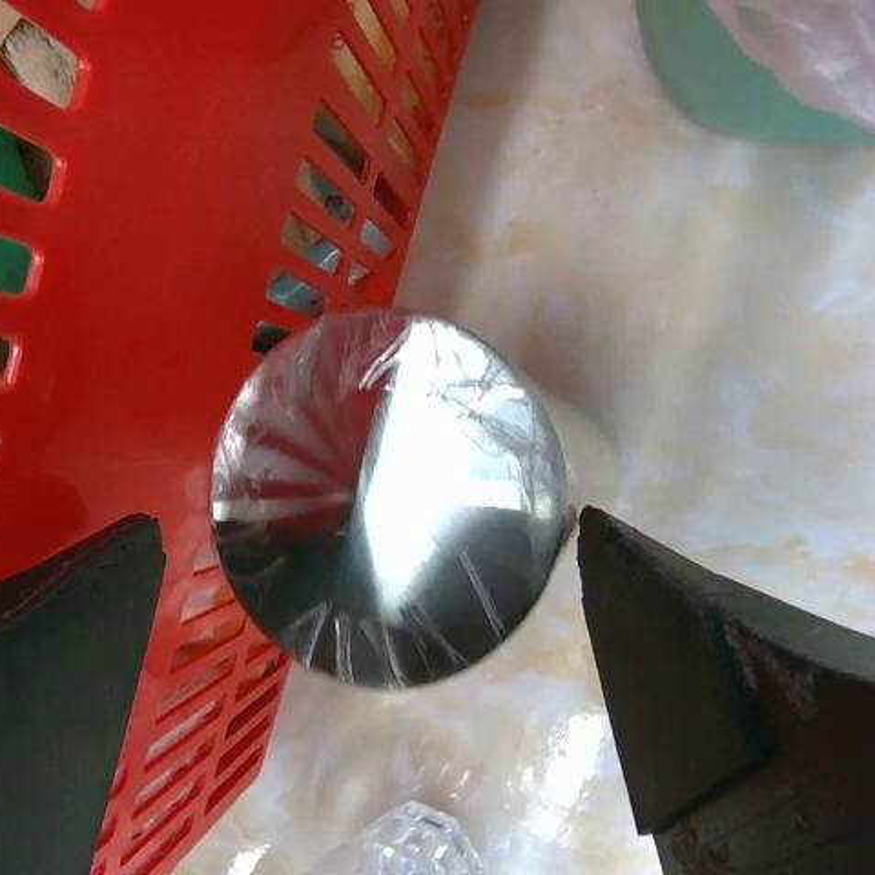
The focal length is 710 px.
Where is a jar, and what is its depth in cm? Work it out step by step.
Location: (389, 496)
Opposite edges: (248, 379), (525, 617)
Span in pixels = sqrt((525 - 248)^2 + (617 - 379)^2) = 365 px
Real span: about 6.6 cm
Distance = focal length * real span / span in pixels = 710 * 6.6 / 365 = 12.8 cm
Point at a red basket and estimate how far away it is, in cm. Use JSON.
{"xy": [133, 219], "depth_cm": 13.2}
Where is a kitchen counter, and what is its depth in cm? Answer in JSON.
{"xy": [717, 365], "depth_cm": 24.2}
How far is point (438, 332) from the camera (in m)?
0.124
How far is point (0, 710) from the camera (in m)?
0.085
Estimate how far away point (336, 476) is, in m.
0.126
